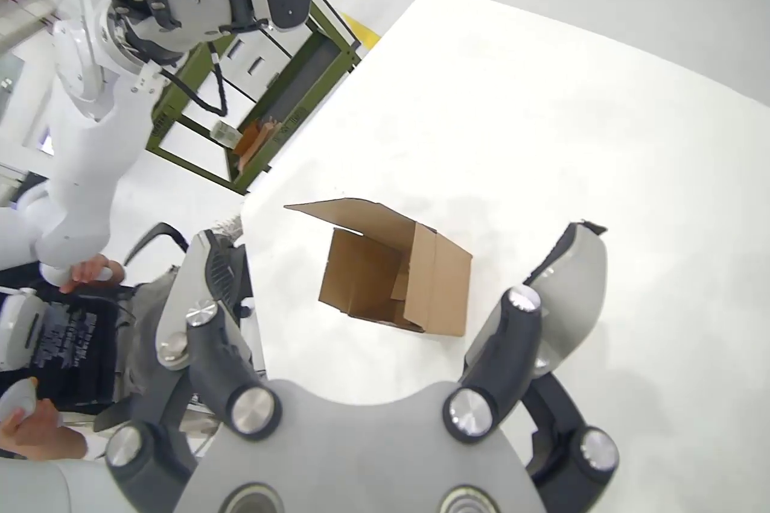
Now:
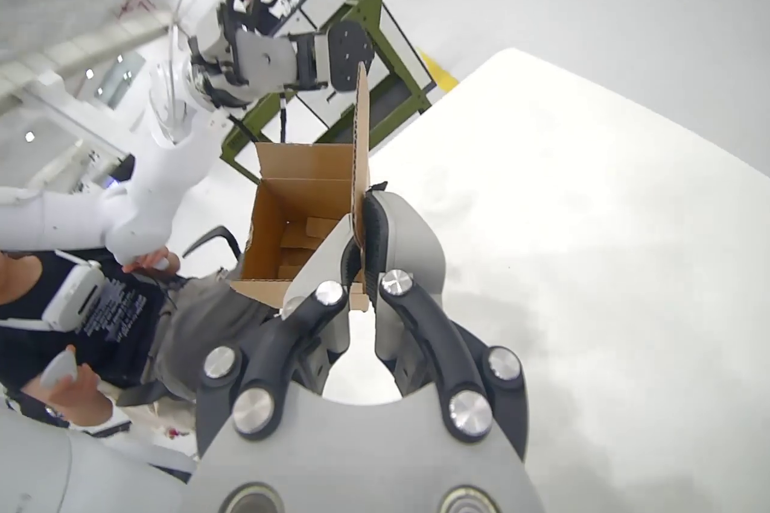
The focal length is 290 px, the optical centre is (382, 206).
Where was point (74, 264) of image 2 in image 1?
[6, 295]
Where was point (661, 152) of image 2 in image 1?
[579, 62]
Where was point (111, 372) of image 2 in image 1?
[78, 400]
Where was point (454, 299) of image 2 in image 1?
hidden
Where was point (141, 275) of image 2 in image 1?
[84, 293]
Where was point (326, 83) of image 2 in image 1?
[266, 20]
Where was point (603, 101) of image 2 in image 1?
[525, 26]
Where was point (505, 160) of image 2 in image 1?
[447, 94]
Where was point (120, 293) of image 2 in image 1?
[65, 315]
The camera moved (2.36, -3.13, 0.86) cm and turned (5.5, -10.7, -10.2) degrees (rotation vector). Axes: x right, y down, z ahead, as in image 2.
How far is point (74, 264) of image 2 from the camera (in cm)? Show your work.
Same point in image 1: (6, 295)
Lens distortion: too large to triangulate
Estimated depth ≈ 60.7 cm
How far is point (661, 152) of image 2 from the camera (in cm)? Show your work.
Same point in image 1: (579, 62)
Lens distortion: too large to triangulate
Estimated depth ≈ 24.6 cm
